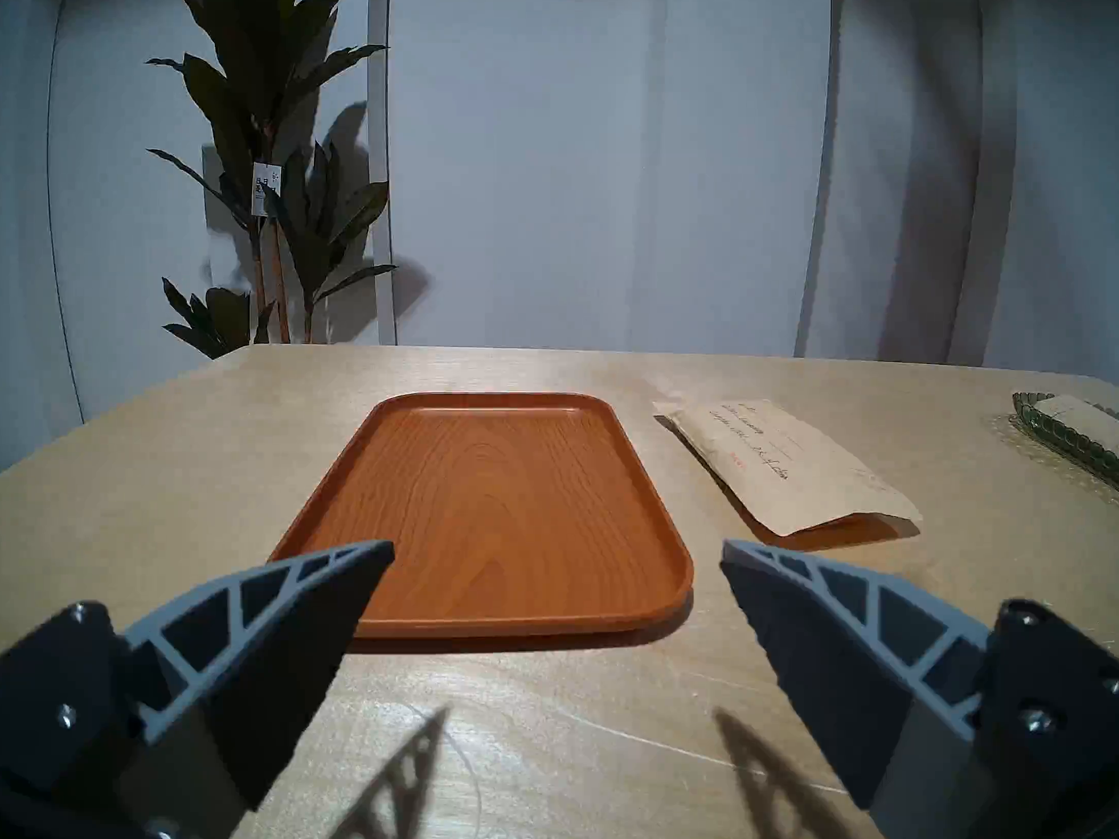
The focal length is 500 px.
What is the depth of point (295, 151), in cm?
114.0
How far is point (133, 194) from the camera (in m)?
1.415
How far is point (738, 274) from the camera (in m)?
1.509
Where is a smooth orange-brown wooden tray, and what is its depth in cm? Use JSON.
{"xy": [522, 515], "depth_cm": 24.5}
